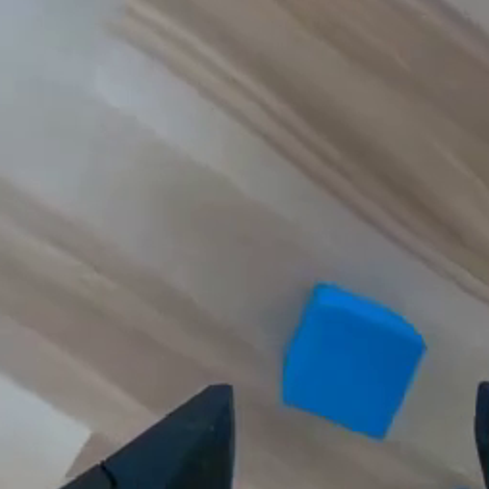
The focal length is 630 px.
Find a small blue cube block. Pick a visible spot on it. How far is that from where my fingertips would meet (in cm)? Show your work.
Where the fingertips would meet: at (364, 408), depth: about 10.9 cm
Small blue cube block: at (357, 347), depth: about 17.0 cm
Ahead = object depth - fingertip depth = 17.0 - 10.9 = 6.1 cm
Right of the fingertips: about 0.4 cm
Down from the fingertips: about -0.6 cm
Total distance = sqrt(ahead^2 + right^2 + down^2) = sqrt(6.1^2 + 0.4^2 + (-0.6)^2) = 6.1 cm
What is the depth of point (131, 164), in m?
0.180
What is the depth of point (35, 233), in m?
0.183
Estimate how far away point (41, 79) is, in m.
0.175
